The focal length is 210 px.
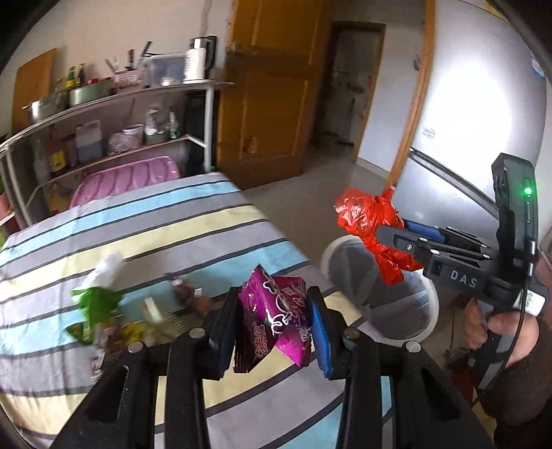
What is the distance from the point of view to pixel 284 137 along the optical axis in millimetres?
1386

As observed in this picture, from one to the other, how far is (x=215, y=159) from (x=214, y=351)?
4.133 feet

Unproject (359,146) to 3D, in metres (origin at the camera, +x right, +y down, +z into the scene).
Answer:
(1.072, -1.123, 2.301)

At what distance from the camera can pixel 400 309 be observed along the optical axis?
370mm

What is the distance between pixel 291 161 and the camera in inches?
61.95

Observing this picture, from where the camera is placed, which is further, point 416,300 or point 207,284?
point 416,300

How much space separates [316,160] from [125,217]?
2.198m

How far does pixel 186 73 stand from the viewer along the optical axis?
66.5 centimetres

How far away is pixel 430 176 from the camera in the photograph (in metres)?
0.566

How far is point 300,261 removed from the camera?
10.75 inches

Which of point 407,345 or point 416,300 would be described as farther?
point 416,300

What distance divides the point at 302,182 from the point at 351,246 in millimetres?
1352

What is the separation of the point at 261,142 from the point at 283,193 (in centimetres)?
39.1

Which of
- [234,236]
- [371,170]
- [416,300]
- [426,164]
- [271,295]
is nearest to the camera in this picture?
[271,295]

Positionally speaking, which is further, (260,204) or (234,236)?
(260,204)

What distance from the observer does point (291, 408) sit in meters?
0.134

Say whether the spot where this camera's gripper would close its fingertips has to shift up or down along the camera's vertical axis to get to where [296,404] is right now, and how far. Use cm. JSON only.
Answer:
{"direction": "down", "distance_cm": 10.6}

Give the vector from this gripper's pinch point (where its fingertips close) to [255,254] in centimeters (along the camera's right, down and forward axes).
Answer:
(-2.2, -1.3, 13.9)

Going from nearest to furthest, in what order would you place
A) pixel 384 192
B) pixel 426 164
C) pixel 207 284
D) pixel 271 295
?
pixel 271 295
pixel 207 284
pixel 426 164
pixel 384 192

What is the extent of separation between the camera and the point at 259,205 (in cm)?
130.6

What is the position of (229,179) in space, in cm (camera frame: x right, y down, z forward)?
(-27.2, -36.9, 129.1)

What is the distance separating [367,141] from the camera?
2.193m

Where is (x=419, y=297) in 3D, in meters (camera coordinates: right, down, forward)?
(0.287, 0.118, 0.333)

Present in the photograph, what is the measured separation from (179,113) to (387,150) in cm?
218.0

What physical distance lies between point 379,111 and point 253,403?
2.687 meters

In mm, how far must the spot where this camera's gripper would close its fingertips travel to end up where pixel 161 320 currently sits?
113

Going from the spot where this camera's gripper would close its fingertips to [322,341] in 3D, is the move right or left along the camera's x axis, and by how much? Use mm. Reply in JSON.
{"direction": "right", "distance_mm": 20}
